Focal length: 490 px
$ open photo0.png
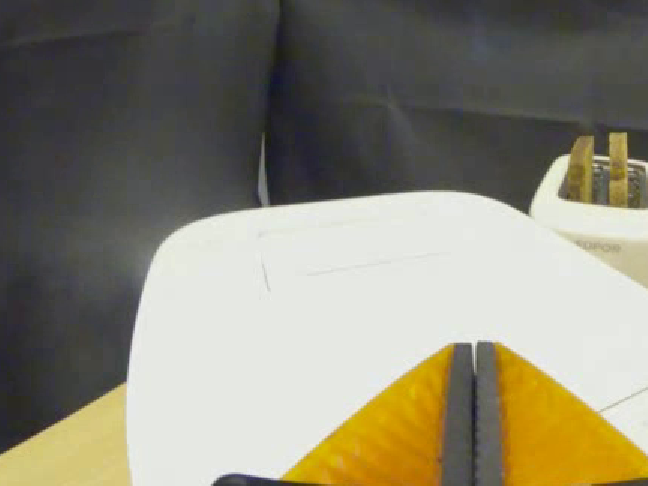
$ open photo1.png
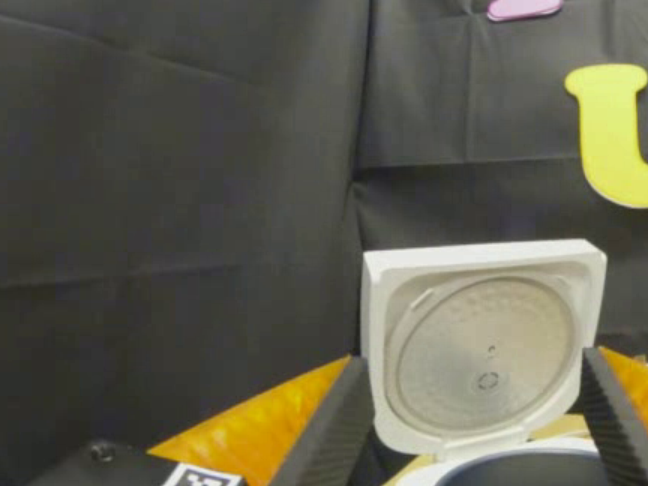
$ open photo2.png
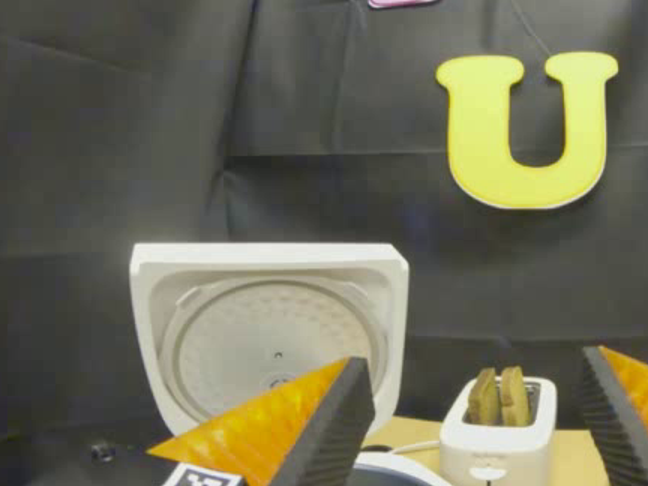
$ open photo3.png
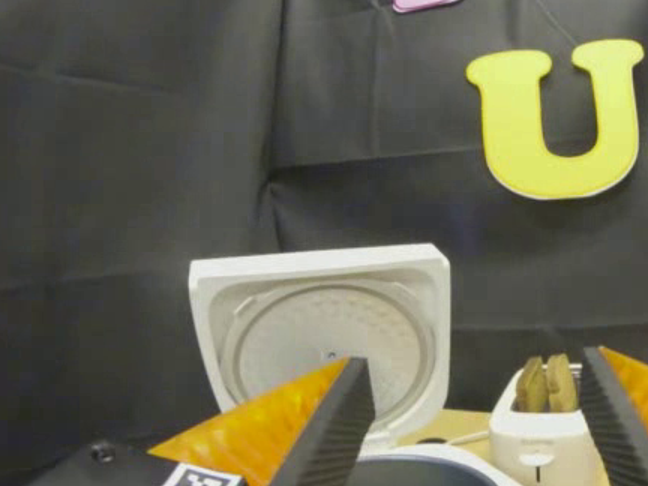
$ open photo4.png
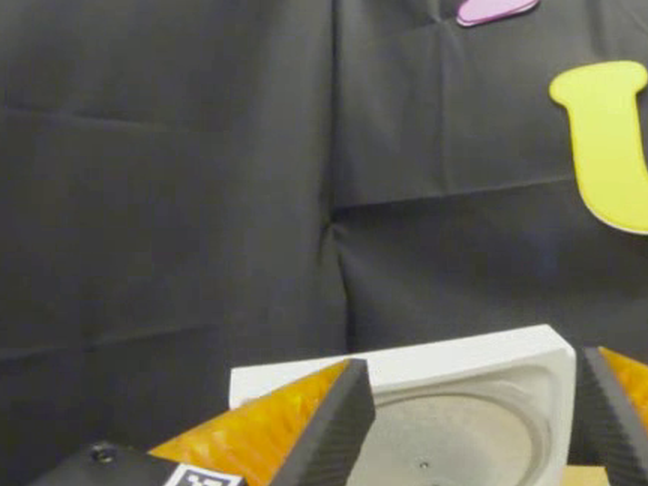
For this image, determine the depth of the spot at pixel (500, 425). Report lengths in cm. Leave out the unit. 36.8
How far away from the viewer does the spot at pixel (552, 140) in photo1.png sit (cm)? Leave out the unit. 91.0
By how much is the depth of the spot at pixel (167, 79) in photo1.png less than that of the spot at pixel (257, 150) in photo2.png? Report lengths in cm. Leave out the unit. 34.4
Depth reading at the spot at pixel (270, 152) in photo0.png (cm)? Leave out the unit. 109.5
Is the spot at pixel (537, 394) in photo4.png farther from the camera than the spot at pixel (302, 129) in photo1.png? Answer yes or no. No.
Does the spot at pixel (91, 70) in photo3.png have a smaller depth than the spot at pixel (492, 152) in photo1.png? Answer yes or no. Yes.
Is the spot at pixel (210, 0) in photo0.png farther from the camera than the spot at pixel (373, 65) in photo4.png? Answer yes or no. No.
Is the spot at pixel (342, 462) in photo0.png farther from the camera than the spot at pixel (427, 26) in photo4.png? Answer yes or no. No.
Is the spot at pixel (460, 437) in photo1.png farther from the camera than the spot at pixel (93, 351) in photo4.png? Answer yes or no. No.
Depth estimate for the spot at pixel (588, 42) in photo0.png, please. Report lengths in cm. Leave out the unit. 60.1
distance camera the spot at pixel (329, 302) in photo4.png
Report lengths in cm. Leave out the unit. 111.9
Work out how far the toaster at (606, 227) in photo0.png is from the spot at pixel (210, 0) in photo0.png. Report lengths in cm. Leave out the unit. 86.1
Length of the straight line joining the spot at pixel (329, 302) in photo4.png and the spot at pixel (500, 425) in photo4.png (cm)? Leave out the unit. 76.2
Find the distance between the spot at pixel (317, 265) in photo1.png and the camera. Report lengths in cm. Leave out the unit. 116.2
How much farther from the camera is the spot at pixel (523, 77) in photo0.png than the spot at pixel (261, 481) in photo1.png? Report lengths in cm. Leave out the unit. 59.7
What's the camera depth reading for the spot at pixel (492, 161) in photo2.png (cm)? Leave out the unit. 86.0
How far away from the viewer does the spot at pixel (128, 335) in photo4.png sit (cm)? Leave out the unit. 80.6
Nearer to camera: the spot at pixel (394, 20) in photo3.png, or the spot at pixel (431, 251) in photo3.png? spot at pixel (431, 251) in photo3.png
